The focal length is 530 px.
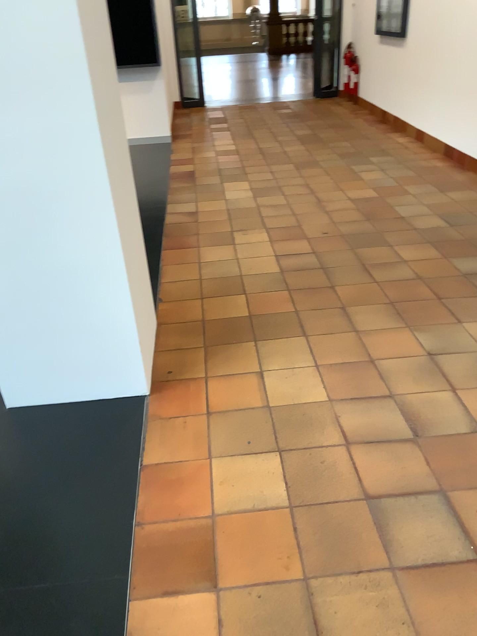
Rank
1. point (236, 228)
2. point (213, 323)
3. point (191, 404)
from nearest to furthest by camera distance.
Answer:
point (191, 404) < point (213, 323) < point (236, 228)

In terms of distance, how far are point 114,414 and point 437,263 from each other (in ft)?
7.11

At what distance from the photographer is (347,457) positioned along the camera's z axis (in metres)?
1.89

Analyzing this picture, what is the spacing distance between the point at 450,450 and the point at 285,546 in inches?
28.0

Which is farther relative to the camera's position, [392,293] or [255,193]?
[255,193]

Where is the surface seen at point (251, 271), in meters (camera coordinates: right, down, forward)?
(0.08, -0.25, 3.29)

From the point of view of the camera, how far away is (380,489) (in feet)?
5.74

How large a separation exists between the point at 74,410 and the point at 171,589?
3.06ft

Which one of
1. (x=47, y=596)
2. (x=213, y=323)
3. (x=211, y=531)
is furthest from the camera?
(x=213, y=323)

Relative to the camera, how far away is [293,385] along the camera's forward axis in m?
2.27

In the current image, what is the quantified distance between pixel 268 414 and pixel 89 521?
77cm

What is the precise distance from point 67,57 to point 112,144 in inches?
26.4

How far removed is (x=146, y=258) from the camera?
347 centimetres

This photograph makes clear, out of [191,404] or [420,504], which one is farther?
[191,404]

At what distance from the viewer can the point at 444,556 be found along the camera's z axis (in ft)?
5.00

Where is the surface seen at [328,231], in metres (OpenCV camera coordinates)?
(0.65, -0.58, 3.80)

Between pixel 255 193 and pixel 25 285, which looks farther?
pixel 255 193

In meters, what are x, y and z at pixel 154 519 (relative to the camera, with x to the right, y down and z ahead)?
(-0.27, 0.67, 1.70)

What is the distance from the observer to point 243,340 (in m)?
2.60

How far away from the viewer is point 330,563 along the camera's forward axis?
4.99 ft

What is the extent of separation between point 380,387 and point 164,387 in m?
0.92

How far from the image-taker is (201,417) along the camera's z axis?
212 centimetres

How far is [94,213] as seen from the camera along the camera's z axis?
6.03 ft
